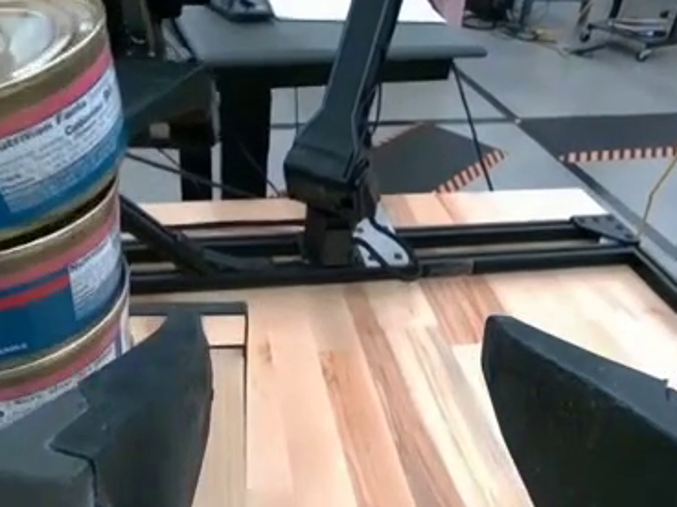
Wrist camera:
- ok so pixel (499, 107) and pixel (120, 394), which one is further away from the camera in this shot
[1] pixel (499, 107)
[2] pixel (120, 394)
- 1
- In this picture, how far from the camera is pixel (190, 30)?
[1] 46.7 centimeters
[2] 88.2 centimeters
- 2
- does the camera sit more than 90 centimeters from pixel (435, 397)
[1] No
[2] Yes
- 1
- quick check: pixel (532, 184) or pixel (328, 256) closer to cam?
[1] pixel (328, 256)
[2] pixel (532, 184)
- 1
- Looking at this photo, what's the depth of pixel (495, 261)?
[1] 98.3 centimeters
[2] 69.6 centimeters
- 2
- Using depth, how far is pixel (495, 261) from pixel (120, 394)?
[1] 39.6 centimeters
[2] 65.8 centimeters
[3] 23.8 centimeters
[4] 14.3 centimeters
- 2
